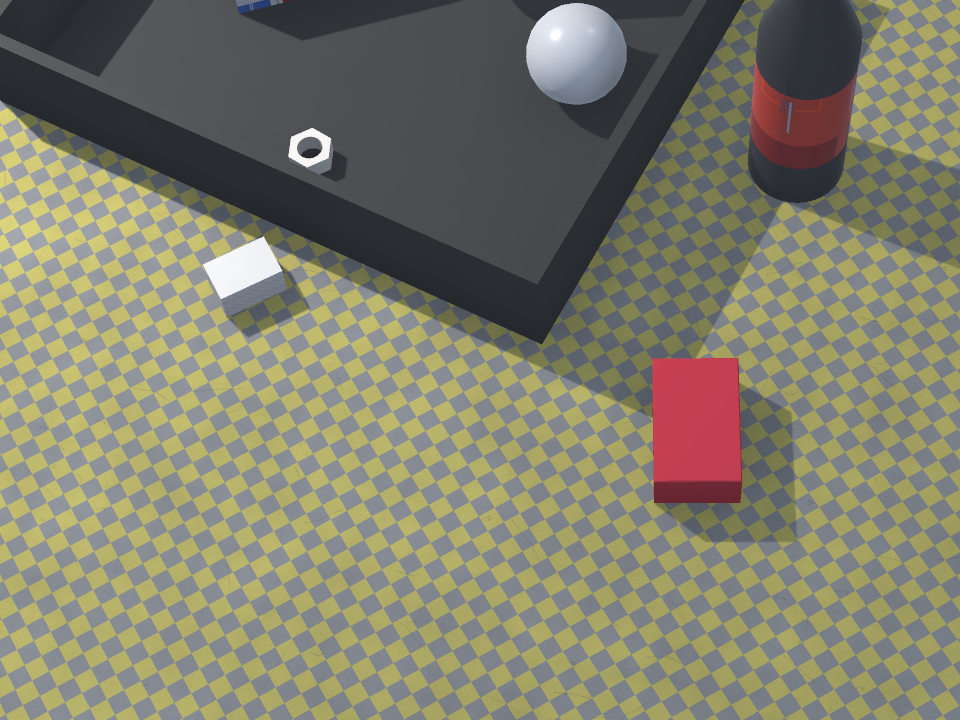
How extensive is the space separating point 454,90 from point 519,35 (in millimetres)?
59

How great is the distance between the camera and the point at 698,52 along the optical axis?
1475mm

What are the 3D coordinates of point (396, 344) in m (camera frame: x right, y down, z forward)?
(-0.051, -0.009, 1.427)

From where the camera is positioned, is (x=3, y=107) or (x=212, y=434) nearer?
(x=212, y=434)

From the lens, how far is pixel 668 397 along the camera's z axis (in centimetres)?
136.5

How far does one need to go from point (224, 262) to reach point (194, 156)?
7.0cm

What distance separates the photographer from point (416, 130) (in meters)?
1.49

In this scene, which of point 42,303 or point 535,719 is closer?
point 535,719

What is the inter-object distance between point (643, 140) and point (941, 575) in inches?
12.71

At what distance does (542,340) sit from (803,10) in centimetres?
25.9

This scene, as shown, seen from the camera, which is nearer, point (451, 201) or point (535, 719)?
point (535, 719)

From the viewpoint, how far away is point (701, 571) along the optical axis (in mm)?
1347

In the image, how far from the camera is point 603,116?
1.49 meters

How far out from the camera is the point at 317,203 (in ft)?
4.64

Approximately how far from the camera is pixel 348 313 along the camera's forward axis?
143.9 centimetres

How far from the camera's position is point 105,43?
1540 mm

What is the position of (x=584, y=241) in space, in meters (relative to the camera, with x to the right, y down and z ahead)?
(0.063, -0.072, 1.412)
